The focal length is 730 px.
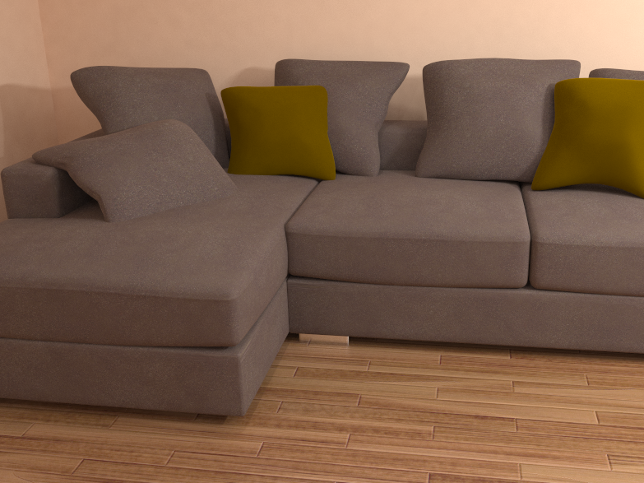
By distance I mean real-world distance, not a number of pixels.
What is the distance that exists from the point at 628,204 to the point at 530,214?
0.41 metres

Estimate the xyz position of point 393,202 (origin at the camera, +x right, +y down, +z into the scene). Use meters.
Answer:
(0.31, -0.17, 3.15)

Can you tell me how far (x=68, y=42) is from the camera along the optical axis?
4464mm

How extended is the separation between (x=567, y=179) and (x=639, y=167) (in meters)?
0.31

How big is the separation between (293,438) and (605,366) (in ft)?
4.28

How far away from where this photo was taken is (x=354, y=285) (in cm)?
304

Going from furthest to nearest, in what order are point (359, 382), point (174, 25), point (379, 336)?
point (174, 25)
point (379, 336)
point (359, 382)

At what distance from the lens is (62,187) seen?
322cm

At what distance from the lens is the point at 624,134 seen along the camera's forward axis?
3061 mm

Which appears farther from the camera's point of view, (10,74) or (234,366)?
(10,74)

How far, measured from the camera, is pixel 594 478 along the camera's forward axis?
7.48ft

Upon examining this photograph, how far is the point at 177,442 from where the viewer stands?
2.56m

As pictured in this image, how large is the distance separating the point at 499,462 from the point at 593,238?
0.95 m

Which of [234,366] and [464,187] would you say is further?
[464,187]

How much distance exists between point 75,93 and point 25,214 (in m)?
1.57

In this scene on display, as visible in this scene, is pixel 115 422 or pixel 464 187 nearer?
pixel 115 422

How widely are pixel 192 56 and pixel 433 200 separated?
1.96 meters

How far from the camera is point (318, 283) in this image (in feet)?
10.1

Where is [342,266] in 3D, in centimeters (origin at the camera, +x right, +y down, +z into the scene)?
(9, 10, 301)

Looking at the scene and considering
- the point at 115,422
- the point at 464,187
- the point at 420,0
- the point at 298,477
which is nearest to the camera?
the point at 298,477

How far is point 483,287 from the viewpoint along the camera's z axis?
2938 millimetres

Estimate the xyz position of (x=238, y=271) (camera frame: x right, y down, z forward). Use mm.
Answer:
(-291, 103, 2578)

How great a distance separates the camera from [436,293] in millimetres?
2977
